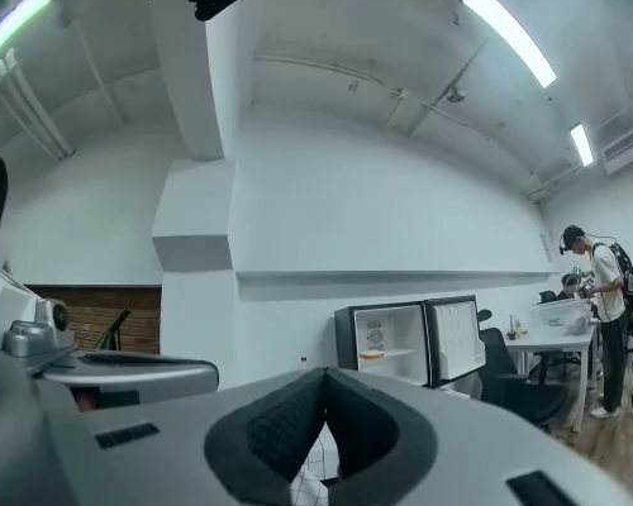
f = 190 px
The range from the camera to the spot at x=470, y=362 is 73.5 centimeters.
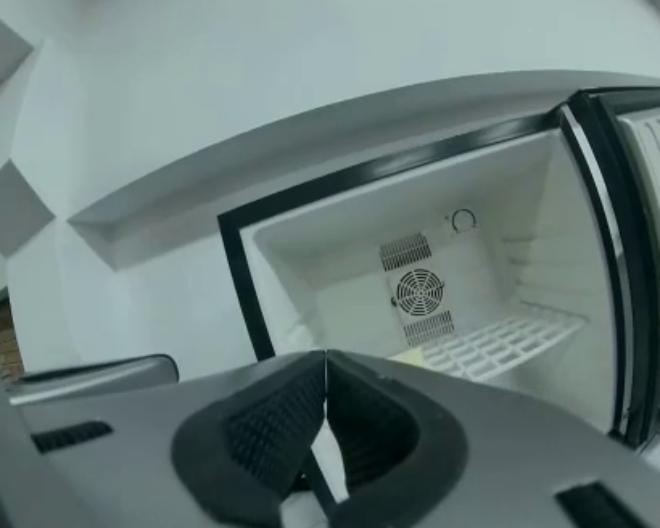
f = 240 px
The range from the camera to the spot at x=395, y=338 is 41.8 centimeters.
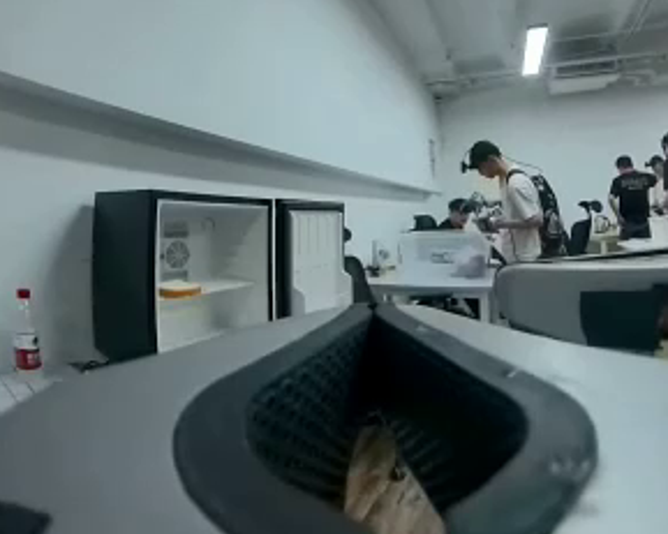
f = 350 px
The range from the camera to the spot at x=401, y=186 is 308.7 centimeters.
